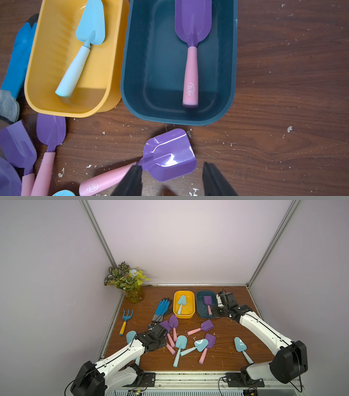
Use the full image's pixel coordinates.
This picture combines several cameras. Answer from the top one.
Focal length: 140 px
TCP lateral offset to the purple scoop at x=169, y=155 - right by 0.4 centimeters
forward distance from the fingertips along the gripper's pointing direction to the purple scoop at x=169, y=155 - 10.6 centimeters
